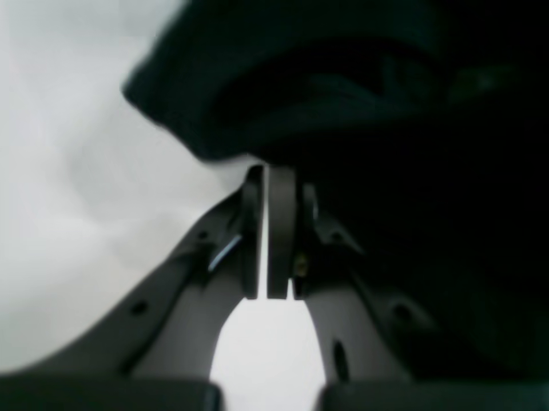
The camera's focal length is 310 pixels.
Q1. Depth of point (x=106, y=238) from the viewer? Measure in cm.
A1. roughly 17.2 cm

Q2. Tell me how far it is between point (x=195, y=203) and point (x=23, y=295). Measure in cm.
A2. roughly 11.5 cm

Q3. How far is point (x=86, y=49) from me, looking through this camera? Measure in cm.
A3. roughly 18.1 cm

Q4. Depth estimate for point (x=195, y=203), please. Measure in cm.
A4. roughly 16.9 cm

